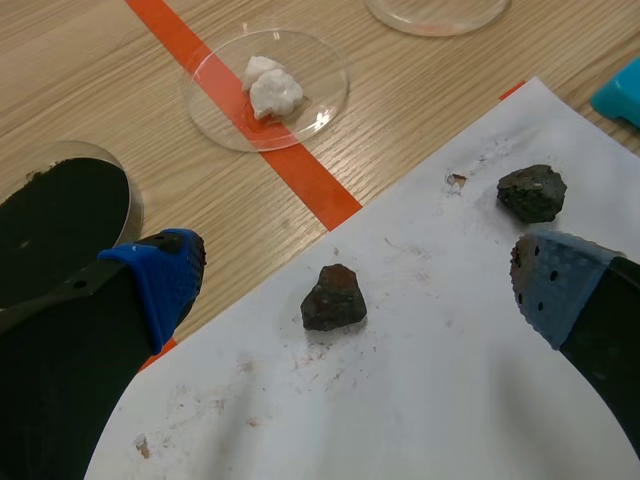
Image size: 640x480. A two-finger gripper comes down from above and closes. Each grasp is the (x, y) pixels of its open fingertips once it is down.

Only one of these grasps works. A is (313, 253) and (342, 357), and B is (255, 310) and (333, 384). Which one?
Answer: A

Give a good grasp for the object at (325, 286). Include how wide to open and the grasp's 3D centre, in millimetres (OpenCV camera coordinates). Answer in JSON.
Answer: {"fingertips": [[274, 311], [387, 288]], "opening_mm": 47, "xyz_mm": [3, 22, 160]}

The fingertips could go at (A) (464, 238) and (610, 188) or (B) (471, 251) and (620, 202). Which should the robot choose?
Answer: A

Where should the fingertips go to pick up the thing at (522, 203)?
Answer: [[506, 261], [552, 142]]

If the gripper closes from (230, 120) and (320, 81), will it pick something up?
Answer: Yes

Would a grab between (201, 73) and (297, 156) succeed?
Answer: No

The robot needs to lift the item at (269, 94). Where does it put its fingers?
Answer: [[226, 114], [316, 73]]

